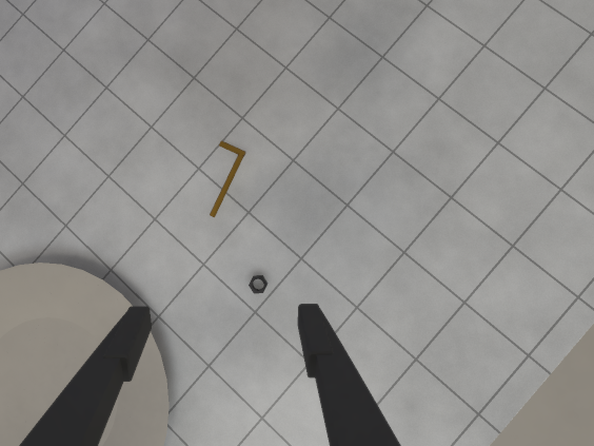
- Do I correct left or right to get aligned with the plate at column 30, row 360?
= left
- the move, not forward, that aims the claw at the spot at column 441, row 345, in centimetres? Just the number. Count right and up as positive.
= +15.2, -10.3
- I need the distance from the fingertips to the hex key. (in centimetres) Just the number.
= 16.1
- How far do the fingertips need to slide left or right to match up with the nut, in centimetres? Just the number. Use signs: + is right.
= +1.6
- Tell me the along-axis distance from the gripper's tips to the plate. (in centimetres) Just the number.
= 11.8
